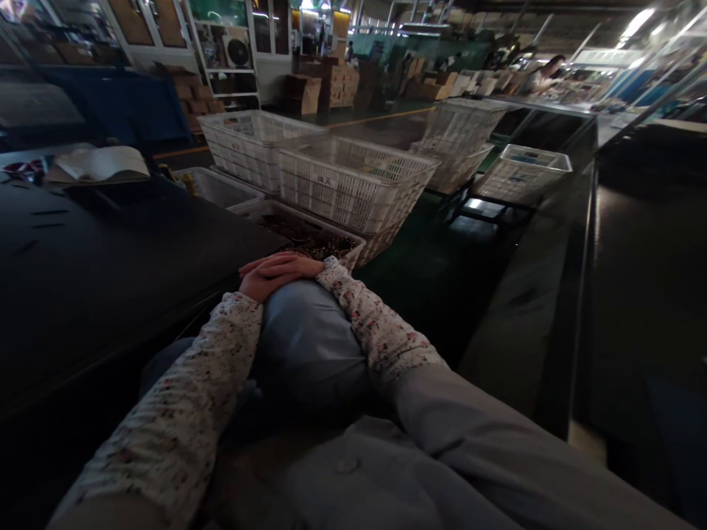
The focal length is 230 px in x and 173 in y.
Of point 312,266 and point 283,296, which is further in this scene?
point 312,266

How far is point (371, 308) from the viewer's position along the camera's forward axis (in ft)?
1.115

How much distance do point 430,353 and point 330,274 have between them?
0.192 meters

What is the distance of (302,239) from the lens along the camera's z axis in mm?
1045

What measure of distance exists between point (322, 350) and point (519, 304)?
0.736 meters

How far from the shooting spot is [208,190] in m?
1.289

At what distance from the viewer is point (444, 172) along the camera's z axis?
162.1 centimetres

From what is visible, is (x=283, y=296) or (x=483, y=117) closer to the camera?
(x=283, y=296)

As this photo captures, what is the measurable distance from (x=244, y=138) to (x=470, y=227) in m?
1.831

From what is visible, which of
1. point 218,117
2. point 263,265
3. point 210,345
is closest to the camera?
point 210,345

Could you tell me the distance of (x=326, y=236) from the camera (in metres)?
1.037

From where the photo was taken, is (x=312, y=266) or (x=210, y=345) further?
(x=312, y=266)

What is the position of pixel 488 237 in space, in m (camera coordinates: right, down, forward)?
(0.983, -0.271, 1.887)

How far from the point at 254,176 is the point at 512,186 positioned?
173.1 centimetres

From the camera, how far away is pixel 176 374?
9.04 inches

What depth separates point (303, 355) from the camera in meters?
0.281

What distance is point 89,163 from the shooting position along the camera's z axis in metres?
0.453

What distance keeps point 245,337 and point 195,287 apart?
18.0 cm

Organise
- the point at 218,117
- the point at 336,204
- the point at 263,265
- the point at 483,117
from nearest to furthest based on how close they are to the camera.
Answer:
the point at 263,265
the point at 336,204
the point at 218,117
the point at 483,117

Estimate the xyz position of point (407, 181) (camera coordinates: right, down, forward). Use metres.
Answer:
(0.180, -0.389, 0.842)

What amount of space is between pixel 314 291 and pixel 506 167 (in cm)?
201.1

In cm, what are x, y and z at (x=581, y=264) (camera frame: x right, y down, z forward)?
(56.4, 0.0, 66.9)

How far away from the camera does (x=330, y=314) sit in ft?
1.011
